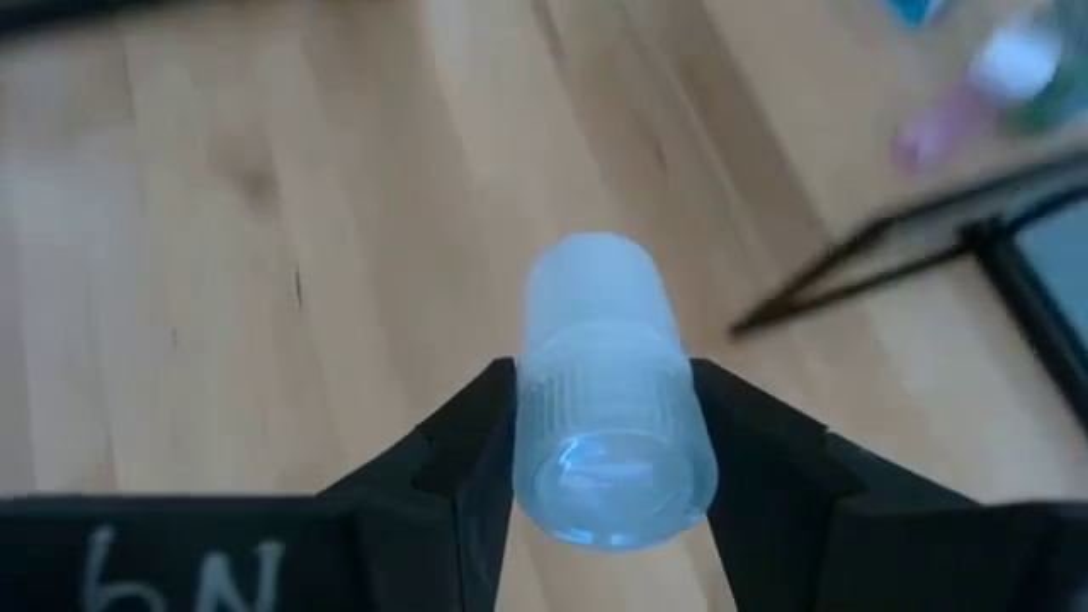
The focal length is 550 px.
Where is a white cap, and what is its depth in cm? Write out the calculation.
Position in the image: (1014, 65)
Endpoints: (991, 39), (1044, 87)
Apparent size = √((1044 - 991)² + (87 - 39)²) = 72 px
Real size ≈ 2.7 cm
Distance from the camera = focal length × real size / apparent size = 550 × 2.7 / 72 = 20.6 cm
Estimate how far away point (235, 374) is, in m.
0.372
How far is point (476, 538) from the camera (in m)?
0.075
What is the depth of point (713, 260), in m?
0.406
